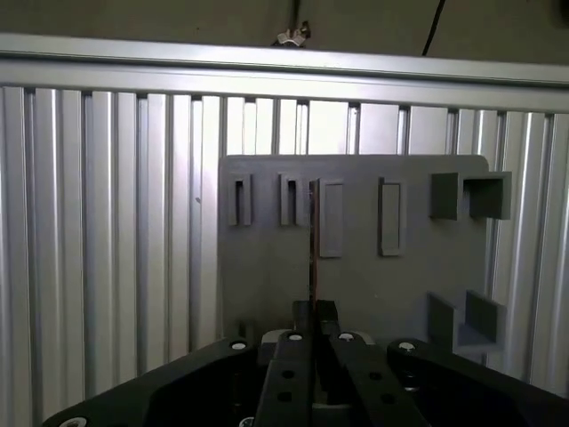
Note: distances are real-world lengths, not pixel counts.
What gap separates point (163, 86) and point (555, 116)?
1.005ft

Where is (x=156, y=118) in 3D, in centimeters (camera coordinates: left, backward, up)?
(9.5, -25.9, 7.3)

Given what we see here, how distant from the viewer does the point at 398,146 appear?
274mm

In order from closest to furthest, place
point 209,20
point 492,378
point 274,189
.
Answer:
point 492,378 → point 274,189 → point 209,20

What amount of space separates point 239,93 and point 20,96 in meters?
0.159

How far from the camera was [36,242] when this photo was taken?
0.261 meters

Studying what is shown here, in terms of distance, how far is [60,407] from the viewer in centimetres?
27.0

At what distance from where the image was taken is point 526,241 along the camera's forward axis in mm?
283

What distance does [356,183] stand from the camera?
263 millimetres

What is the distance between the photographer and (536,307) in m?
0.288

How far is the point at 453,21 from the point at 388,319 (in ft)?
3.502

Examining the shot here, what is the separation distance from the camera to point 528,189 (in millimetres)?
280

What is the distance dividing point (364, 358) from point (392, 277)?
181mm

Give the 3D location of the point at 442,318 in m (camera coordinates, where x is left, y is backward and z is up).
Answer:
(-0.114, -0.253, -0.073)

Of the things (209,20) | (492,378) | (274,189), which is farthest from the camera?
(209,20)

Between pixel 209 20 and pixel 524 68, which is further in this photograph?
pixel 209 20

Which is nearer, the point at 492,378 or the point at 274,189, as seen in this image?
the point at 492,378

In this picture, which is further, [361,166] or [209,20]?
[209,20]

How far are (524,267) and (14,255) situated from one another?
400 millimetres

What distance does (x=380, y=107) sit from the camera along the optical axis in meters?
0.268

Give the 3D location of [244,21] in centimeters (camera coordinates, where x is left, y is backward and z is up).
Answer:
(11.2, -97.2, 54.4)

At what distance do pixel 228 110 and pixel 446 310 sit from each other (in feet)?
0.704

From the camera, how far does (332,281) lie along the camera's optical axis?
10.55 inches
